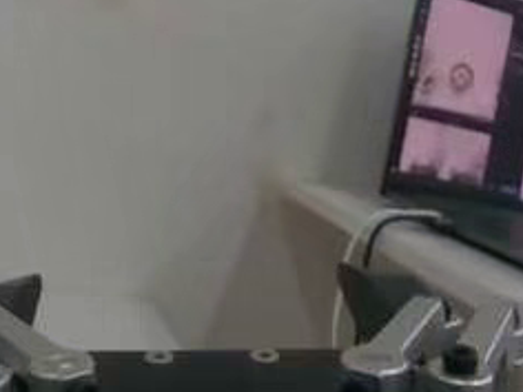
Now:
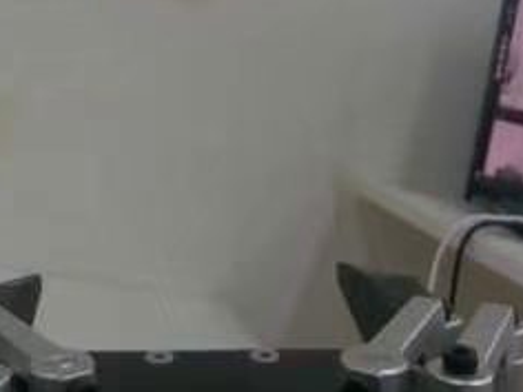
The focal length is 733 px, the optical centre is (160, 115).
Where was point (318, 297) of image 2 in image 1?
[241, 296]
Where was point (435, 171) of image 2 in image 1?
[351, 168]
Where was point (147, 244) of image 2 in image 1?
[70, 245]
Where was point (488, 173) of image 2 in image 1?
[403, 169]
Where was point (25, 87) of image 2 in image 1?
out of view
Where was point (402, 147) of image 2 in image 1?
[323, 144]
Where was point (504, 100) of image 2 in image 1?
[417, 98]
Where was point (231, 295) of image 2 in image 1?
[156, 294]
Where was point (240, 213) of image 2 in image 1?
[164, 212]
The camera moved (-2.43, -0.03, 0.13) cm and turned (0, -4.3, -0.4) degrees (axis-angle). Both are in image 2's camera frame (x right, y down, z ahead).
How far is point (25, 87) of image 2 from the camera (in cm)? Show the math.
Same point in image 1: out of view, so can't triangulate
Depth by eye ≈ 73.2 cm
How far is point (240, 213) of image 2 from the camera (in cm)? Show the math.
Same point in image 1: (164, 212)
Lens distortion: small
Corrected for the turn = (164, 212) rotated by (0, 4.3, 0.4) degrees = (218, 213)
Disparity in x = 218 − 240 = -22 px
Pixels from centre = 218 − 160 = 58 px
Depth = (focal length × move right − pixels from centre × move ahead) / disparity = (733 × (-2.43) − 58 × 0.13) / (-22) = (-1781.19 − 7.54) / (-22) = -1788.73 / (-22) = 81.3 cm
